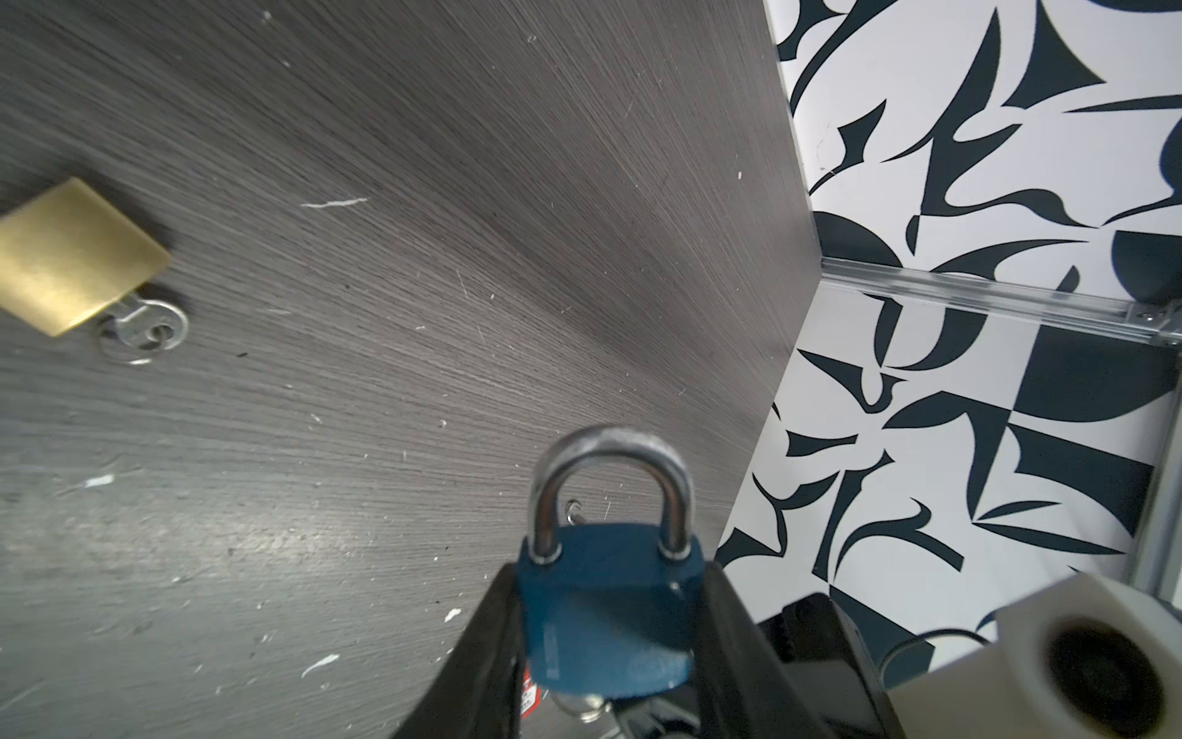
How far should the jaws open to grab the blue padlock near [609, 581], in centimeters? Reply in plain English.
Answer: I'd estimate 3.7 centimeters.
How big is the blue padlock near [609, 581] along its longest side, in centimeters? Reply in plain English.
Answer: Looks like 5.4 centimeters.
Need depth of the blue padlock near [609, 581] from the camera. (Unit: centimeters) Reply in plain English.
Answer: Depth: 8.0 centimeters.
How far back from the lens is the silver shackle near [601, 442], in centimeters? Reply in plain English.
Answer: About 7.3 centimeters.
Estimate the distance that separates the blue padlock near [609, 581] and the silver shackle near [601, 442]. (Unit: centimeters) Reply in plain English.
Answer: Somewhere around 2.8 centimeters.
